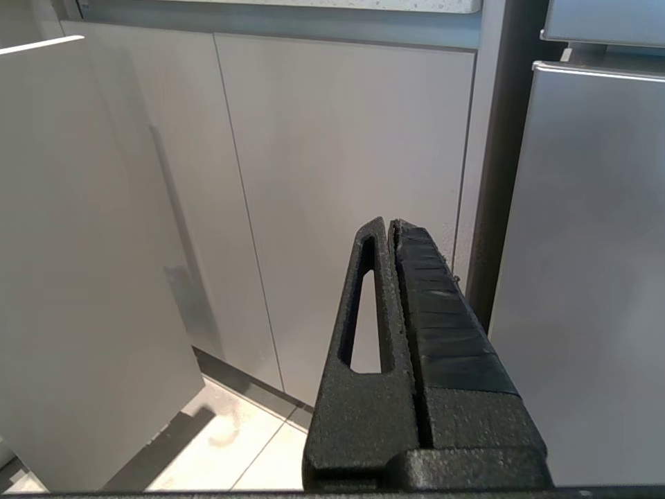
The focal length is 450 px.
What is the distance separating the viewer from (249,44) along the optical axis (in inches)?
20.13

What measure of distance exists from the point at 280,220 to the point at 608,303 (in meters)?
0.43

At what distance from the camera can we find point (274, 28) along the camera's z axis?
48.3 centimetres

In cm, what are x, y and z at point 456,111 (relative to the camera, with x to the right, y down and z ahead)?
(11.8, -13.2, 42.3)

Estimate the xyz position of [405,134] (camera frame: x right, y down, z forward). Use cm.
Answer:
(7.6, -12.0, 46.3)

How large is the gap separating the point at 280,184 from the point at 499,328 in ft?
1.10

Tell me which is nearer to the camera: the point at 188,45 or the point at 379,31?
the point at 379,31

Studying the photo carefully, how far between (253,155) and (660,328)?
19.09 inches

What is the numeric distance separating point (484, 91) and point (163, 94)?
0.45 metres

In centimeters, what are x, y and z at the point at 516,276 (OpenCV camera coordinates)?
(15.9, 2.4, 37.9)

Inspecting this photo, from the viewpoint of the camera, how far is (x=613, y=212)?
0.983 feet

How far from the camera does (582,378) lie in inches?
15.14

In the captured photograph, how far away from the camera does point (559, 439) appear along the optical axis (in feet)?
1.43

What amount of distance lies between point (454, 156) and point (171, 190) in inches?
19.26

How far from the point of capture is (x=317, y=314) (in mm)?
708

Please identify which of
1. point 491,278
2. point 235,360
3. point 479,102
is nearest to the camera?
point 479,102

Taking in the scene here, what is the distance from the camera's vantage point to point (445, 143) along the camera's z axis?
0.45m

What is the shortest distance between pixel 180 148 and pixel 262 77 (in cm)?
21.5

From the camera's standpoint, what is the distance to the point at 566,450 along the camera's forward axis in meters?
0.44

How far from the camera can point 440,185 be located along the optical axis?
472mm

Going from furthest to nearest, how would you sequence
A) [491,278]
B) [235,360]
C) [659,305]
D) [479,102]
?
[235,360]
[491,278]
[479,102]
[659,305]

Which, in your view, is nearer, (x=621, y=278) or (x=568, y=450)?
(x=621, y=278)

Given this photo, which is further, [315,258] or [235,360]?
[235,360]
